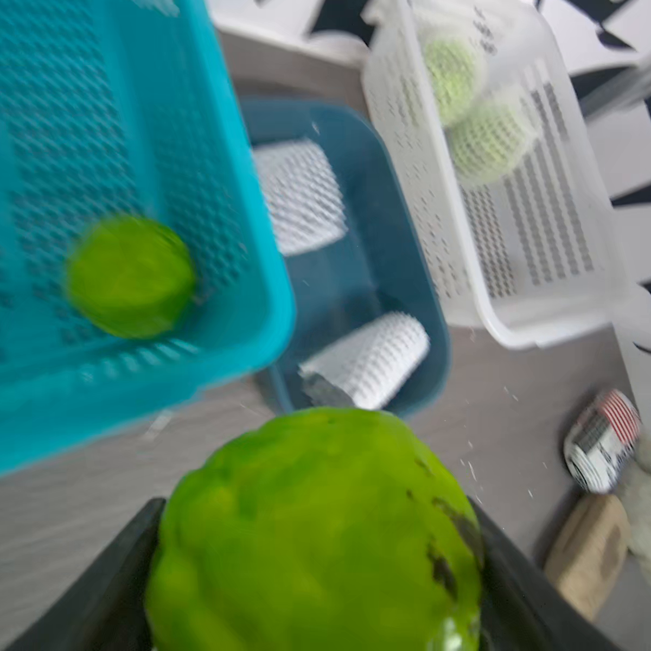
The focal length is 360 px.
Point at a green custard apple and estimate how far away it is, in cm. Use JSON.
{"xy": [131, 269], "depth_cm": 19.9}
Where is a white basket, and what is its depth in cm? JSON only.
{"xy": [518, 247], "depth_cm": 45.4}
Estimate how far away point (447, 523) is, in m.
0.07
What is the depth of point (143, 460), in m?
0.24
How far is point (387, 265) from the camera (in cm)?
33.4
